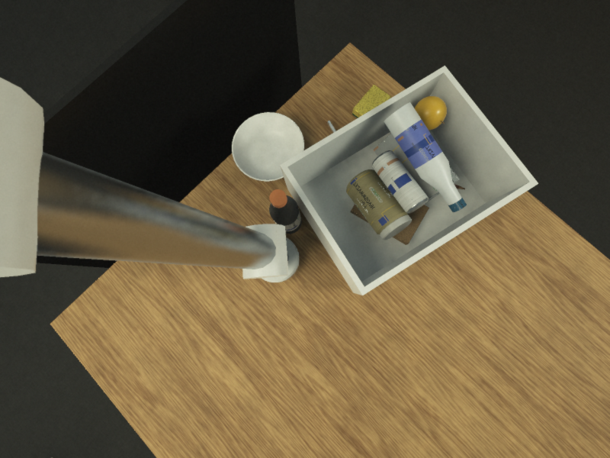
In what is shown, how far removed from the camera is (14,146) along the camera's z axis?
158 millimetres

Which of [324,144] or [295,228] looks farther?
[295,228]

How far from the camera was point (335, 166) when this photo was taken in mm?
812

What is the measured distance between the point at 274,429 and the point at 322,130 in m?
0.723

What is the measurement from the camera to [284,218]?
639 millimetres

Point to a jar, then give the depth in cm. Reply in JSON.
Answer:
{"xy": [377, 204], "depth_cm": 68.2}

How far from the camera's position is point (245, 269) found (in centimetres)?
57.5

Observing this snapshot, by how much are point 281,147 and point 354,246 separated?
312mm

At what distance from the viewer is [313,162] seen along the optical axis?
0.703 m

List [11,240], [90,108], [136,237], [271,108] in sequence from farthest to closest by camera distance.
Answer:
[271,108] → [90,108] → [136,237] → [11,240]

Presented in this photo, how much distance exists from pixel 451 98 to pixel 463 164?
0.166 meters

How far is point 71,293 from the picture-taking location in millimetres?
1624

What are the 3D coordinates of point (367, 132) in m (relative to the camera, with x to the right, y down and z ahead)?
(0.143, -0.219, 0.728)

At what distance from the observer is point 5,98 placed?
0.517 ft

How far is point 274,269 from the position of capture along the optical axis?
0.564 meters

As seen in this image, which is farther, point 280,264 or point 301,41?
point 301,41

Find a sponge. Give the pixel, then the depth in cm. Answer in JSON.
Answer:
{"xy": [370, 101], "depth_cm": 80.9}

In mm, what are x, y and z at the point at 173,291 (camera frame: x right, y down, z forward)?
(-320, 151, 781)

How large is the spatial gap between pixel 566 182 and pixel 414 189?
145.8 centimetres

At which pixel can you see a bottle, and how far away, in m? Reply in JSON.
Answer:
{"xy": [284, 211], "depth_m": 0.618}
